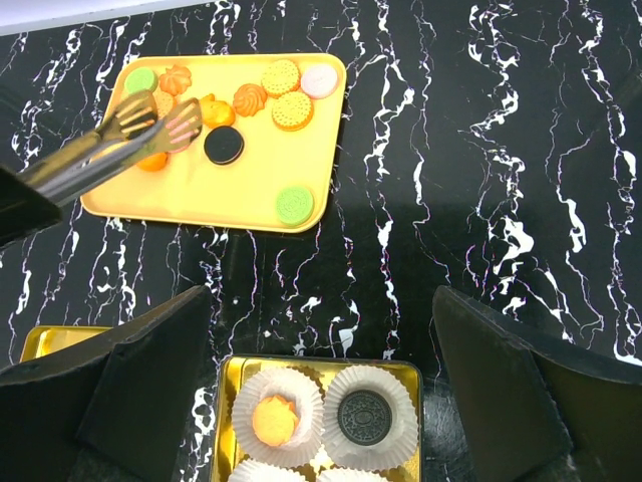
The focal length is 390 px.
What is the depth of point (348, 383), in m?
0.344
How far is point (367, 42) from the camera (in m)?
0.469
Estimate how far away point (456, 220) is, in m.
0.389
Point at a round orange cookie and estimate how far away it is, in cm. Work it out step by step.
Location: (275, 421)
Edge pixels: (263, 442), (285, 399)
Span in the image = √((285 − 263)² + (442 − 399)²) = 48 px
Actual span ≈ 4.1 cm
Depth = focal length × actual span ÷ span in the image = 390 × 4.1 ÷ 48 = 33.3 cm
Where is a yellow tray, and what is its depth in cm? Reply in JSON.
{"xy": [195, 191], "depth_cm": 45.4}
